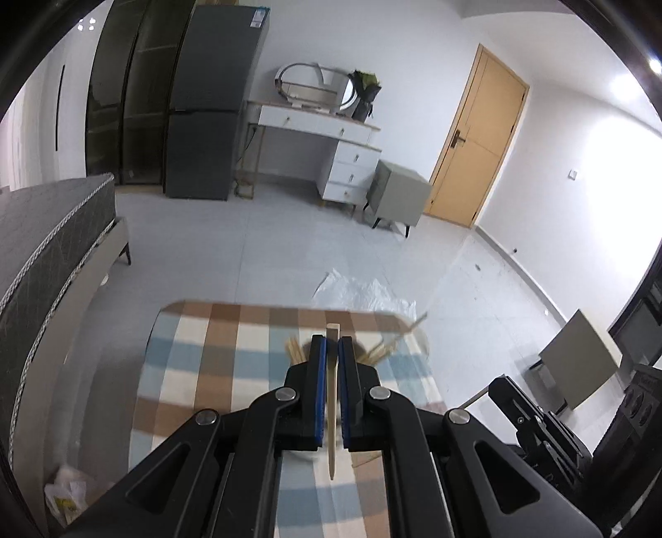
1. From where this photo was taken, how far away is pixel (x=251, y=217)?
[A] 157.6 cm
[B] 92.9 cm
A
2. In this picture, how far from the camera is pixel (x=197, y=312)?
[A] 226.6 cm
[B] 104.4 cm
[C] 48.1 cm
C
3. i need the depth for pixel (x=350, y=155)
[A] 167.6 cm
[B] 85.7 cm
A
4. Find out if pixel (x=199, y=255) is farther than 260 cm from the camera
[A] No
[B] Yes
A
